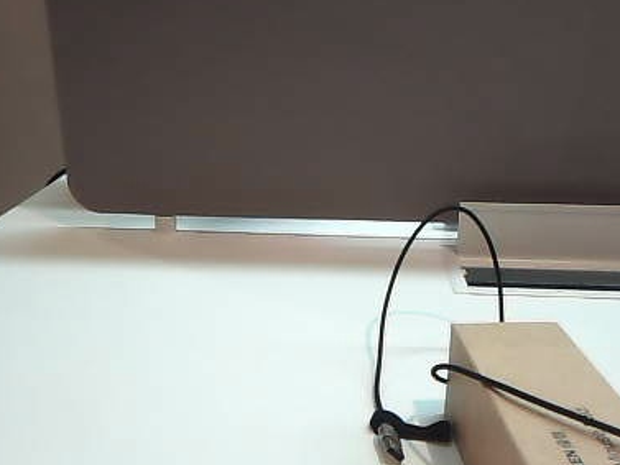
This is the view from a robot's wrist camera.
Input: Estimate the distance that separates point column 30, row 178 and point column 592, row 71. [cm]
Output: It's about 196.1 centimetres.
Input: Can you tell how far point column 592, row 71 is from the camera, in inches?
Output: Around 29.2 inches.
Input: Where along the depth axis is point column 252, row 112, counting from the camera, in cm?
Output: 78.7 centimetres or so.
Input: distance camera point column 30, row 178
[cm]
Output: Somewhere near 233.5 centimetres.
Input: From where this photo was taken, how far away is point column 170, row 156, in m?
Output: Estimated at 0.814 metres.
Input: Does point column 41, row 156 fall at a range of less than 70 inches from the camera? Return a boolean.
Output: False
